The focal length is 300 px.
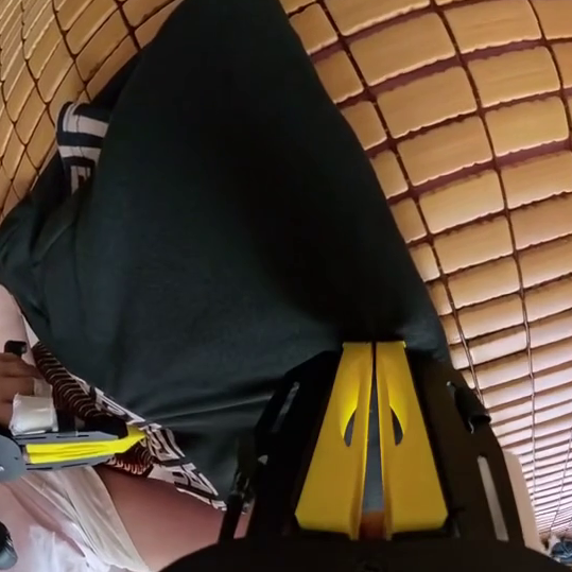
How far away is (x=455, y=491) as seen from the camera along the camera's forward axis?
47 millimetres

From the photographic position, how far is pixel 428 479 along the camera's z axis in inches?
2.08

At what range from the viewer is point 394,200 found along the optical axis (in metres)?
0.14

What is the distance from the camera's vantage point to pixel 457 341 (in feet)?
0.54

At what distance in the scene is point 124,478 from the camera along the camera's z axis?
1.572 feet

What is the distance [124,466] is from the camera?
0.48 m

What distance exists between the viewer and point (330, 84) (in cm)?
12.2

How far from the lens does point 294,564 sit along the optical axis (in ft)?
0.13

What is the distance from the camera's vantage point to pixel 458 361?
0.541ft

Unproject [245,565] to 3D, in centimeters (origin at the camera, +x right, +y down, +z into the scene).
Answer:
(-1.2, 5.0, 4.0)

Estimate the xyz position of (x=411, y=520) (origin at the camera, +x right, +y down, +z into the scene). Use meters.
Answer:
(0.024, 0.049, 0.045)
